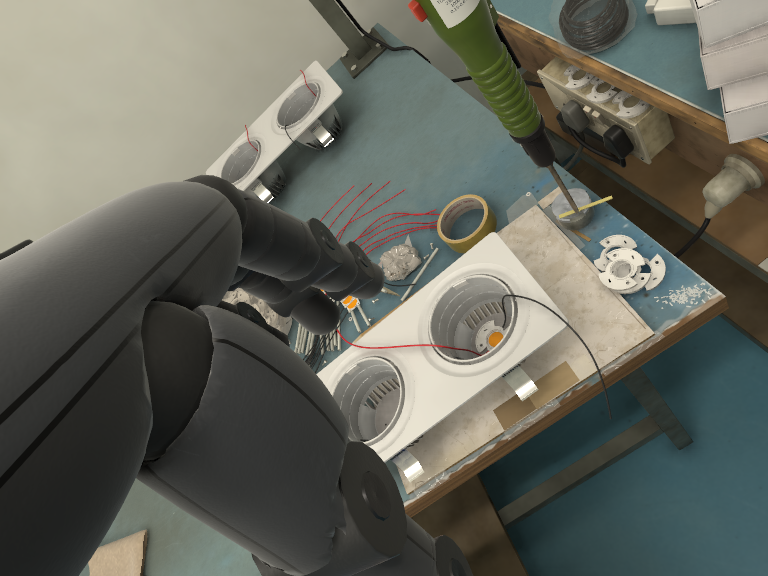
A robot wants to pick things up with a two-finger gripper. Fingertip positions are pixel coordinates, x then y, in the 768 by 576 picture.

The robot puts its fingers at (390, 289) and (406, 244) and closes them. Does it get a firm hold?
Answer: Yes

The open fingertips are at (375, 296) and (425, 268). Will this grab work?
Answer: No

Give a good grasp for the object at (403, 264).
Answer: [[386, 285], [415, 251]]

